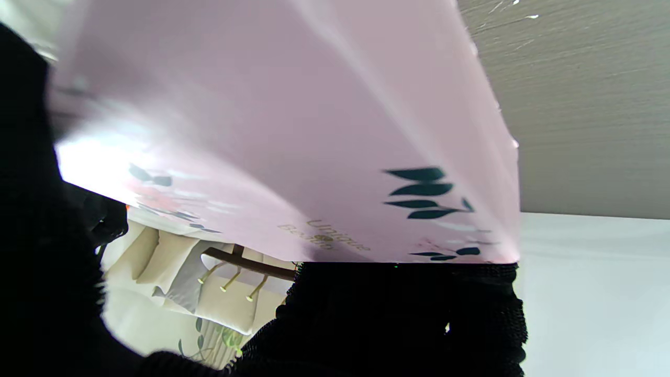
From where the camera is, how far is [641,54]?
14.0 cm

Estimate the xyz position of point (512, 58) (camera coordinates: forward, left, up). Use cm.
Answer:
(16.4, -10.7, 8.2)

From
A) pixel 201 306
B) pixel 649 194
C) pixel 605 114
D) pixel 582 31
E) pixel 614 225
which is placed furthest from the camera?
pixel 201 306

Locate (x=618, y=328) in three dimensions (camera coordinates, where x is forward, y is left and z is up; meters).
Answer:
(0.326, -0.339, -0.149)

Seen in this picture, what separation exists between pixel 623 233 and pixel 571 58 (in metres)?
0.34

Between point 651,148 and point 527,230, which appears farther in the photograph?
point 527,230

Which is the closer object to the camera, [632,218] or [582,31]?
[582,31]

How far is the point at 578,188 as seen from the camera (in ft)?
1.00

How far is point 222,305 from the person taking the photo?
614 mm

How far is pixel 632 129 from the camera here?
7.63 inches

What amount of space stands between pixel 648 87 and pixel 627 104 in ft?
0.05

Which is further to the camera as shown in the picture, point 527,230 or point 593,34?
point 527,230

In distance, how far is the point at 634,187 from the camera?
272mm

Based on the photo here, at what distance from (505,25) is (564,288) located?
0.37 meters

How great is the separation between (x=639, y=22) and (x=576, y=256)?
0.34 m

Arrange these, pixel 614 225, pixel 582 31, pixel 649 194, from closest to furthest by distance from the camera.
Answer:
pixel 582 31, pixel 649 194, pixel 614 225

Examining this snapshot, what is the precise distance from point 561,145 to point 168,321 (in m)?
0.81

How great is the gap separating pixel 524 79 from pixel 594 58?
0.109ft

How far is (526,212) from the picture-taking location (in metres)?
0.42

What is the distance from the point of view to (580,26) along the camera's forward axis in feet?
0.44

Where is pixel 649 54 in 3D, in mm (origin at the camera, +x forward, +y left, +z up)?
(139, -161, 73)

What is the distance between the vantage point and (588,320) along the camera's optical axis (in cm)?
34.3

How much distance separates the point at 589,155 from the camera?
237mm
